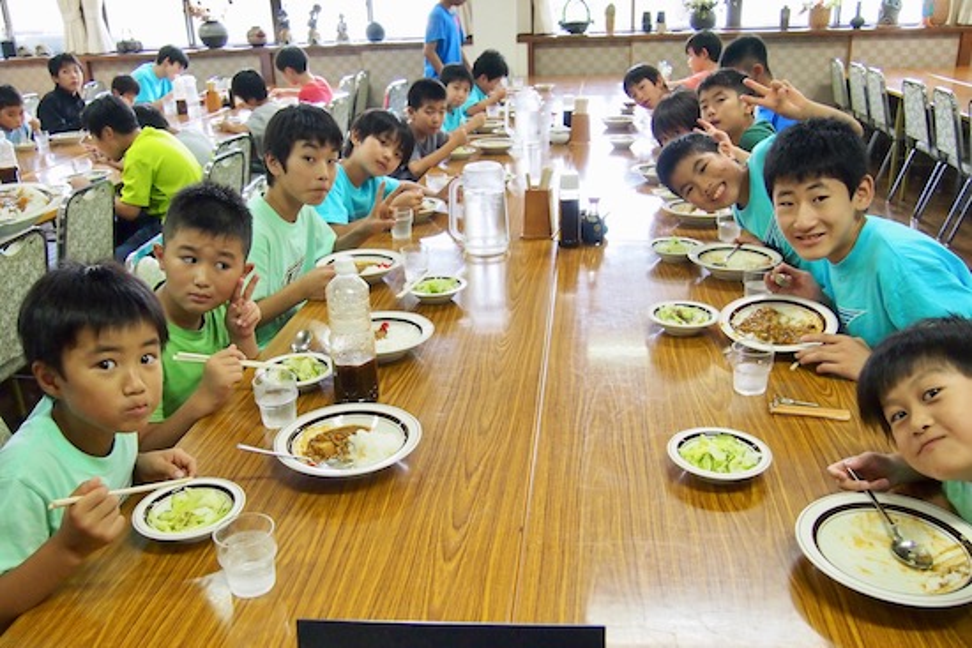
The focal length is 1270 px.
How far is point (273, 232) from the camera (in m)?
2.681
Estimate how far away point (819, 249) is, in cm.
221.3
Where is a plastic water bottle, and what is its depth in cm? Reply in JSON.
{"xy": [352, 336], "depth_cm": 198.7}
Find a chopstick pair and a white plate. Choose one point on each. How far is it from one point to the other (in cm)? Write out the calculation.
Chopstick pair: pixel (122, 491), depth ≈ 164.4 cm
White plate: pixel (350, 417), depth ≈ 191.9 cm
Gap in the image plane ≈ 27.7 cm
Depth gap = 191.9 - 164.4 = 27.5 cm
Total distance = √(gap in the image plane² + depth gap²) = √(27.7² + 27.5²) = 39.0 cm
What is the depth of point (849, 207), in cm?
220.8
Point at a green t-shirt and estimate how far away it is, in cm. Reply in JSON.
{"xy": [283, 255], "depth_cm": 269.2}
